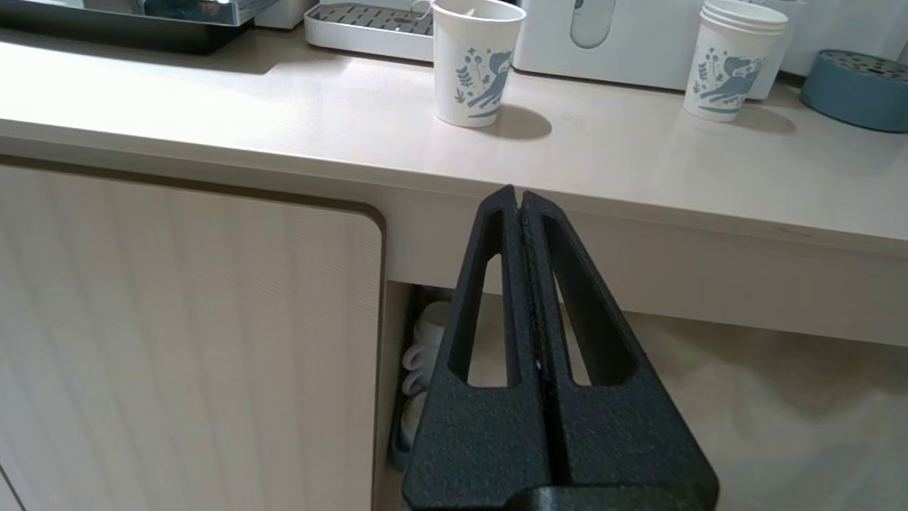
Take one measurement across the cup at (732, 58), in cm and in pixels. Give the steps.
Real size ≈ 11.3 cm
Endpoints: (717, 120), (747, 2)
Size in pixels = √((747 - 717)² + (120 - 2)²) = 122 px
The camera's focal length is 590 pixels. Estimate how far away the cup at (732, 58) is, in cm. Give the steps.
Depth = focal length · real size / size in pixels = 590 · 11.3 / 122 = 54.6 cm
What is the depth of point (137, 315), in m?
0.491
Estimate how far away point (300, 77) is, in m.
0.530
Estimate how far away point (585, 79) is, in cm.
62.0
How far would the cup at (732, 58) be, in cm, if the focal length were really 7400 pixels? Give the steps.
Depth = focal length · real size / size in pixels = 7400 · 11.3 / 122 = 685.4 cm
